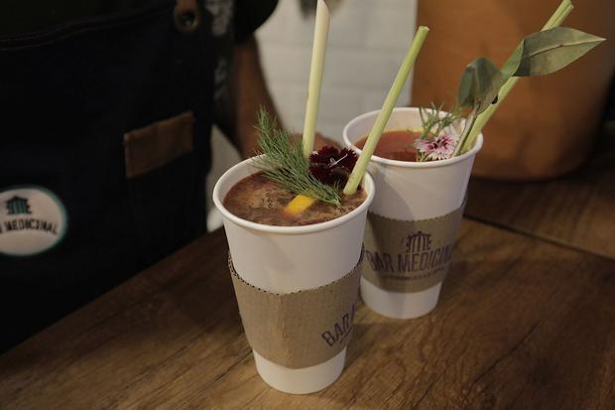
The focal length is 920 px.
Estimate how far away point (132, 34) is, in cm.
70.1
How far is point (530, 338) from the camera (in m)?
0.623
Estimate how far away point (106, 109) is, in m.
0.705
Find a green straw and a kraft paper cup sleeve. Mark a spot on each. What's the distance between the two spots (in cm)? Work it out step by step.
Green straw: at (386, 111), depth ~ 53.9 cm
Kraft paper cup sleeve: at (299, 320), depth ~ 54.5 cm
Offset in the image plane ~ 13.3 cm
Depth offset = 54.5 - 53.9 = 0.6 cm
Total distance = sqrt(offset in the image plane**2 + depth offset**2) = sqrt(13.3**2 + 0.6**2) = 13.3 cm
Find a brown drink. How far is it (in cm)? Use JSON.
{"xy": [275, 202], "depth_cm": 55.1}
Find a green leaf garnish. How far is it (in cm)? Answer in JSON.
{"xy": [517, 65], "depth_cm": 53.0}
